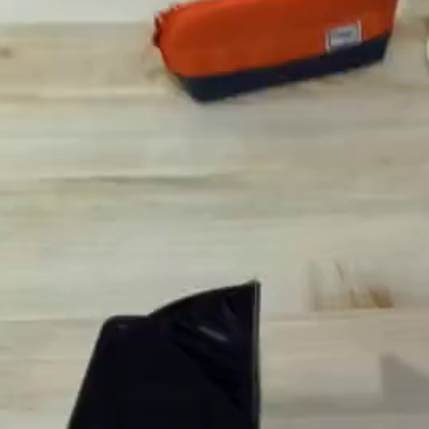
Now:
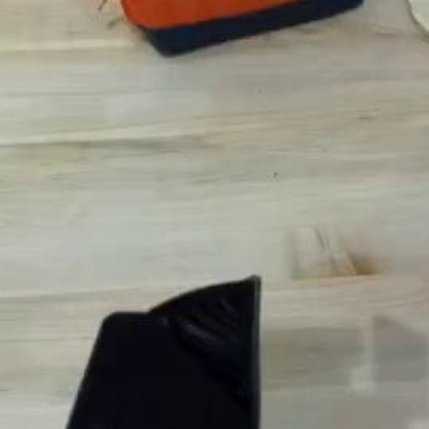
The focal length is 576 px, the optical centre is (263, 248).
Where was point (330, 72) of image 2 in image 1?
[352, 118]
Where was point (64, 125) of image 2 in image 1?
[102, 163]
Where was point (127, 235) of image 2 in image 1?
[156, 264]
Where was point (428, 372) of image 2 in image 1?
out of view
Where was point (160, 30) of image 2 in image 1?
[196, 79]
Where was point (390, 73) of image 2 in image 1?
[409, 120]
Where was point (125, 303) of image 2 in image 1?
hidden
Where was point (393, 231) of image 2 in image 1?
[412, 268]
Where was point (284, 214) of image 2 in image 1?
[306, 248]
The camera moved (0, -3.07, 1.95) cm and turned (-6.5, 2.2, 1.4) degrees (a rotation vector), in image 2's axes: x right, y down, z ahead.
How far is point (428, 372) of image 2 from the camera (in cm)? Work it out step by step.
In image 1: out of view, so can't triangulate
Depth: about 48.9 cm
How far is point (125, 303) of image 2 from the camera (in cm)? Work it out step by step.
In image 1: hidden, so can't triangulate
Depth: about 49.2 cm
